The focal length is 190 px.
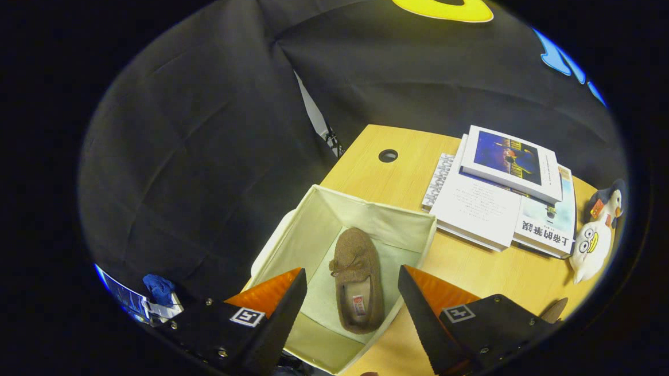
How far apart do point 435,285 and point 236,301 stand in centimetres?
12.7

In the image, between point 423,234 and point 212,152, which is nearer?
point 423,234

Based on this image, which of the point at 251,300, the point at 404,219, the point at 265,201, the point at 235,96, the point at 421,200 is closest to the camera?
the point at 251,300

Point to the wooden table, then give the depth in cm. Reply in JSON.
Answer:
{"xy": [484, 269], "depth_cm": 24.3}

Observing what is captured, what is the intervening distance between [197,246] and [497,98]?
1.24 meters

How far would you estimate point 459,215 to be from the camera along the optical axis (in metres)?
0.27

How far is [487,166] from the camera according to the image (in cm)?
27.5

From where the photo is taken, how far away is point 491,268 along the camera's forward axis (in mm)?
235

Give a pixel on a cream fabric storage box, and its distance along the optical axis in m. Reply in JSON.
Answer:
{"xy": [300, 234], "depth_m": 0.307}

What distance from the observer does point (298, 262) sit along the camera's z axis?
31.5cm

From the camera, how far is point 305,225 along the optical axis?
0.31m

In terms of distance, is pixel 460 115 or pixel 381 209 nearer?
pixel 381 209

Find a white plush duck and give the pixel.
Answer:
(594,237)

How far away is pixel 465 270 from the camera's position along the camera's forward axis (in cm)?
26.2

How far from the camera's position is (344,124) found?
33.03 inches

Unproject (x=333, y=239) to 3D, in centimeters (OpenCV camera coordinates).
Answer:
(-0.3, 13.2, 40.5)

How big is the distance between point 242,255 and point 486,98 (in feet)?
4.08

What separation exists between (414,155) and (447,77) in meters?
0.30

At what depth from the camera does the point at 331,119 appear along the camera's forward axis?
871mm

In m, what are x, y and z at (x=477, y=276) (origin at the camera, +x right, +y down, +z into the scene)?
(0.267, 0.192, 0.241)
